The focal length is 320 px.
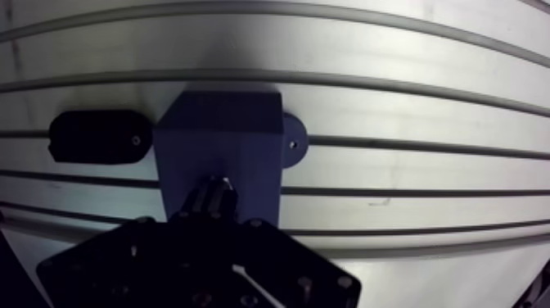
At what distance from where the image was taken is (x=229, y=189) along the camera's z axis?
0.171 meters

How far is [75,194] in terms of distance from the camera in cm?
27.8

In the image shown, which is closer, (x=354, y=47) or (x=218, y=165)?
(x=218, y=165)

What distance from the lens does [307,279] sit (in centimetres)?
9.8

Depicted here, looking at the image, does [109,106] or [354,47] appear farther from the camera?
[109,106]

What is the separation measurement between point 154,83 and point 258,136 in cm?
10.9

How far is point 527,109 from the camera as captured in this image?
0.230 m

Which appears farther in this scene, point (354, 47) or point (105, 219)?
point (105, 219)

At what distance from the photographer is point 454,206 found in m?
0.284

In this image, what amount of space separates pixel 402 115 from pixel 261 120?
0.401 feet

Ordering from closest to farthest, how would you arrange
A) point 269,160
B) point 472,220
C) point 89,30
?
point 269,160 → point 89,30 → point 472,220

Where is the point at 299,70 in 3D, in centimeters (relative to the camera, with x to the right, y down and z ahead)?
(2.0, -6.6, 21.7)

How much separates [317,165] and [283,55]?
0.096m

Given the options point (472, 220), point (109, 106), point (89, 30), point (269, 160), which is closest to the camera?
point (269, 160)

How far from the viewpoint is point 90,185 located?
27.2 cm

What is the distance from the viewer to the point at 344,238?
1.000 ft

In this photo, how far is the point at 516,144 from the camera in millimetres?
245

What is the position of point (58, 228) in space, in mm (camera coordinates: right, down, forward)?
(-254, 79, 304)

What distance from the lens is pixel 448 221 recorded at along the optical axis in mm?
294

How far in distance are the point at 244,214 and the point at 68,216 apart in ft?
0.780

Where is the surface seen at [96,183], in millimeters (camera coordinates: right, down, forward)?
(-172, 20, 273)

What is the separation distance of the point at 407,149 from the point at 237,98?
0.491 feet

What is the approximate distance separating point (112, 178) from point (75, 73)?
0.346 ft
